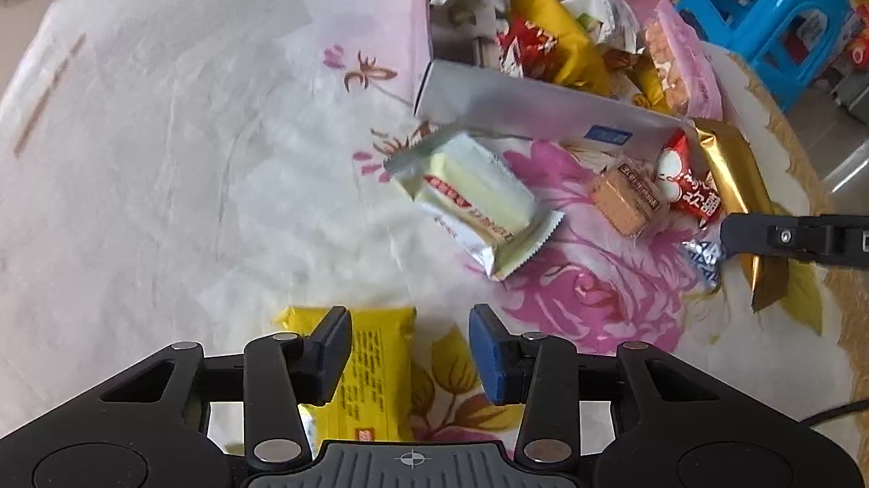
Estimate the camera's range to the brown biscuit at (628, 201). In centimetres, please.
Looks like 24.6 centimetres.
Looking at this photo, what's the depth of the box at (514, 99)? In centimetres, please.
I'd say 25.5 centimetres.
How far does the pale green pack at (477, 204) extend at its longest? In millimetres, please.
86 millimetres or so.
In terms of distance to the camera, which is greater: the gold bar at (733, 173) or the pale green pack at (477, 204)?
It would be the pale green pack.
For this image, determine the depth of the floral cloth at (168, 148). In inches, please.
I'd estimate 9.1 inches.
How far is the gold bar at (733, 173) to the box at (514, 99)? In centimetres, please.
12.8 centimetres
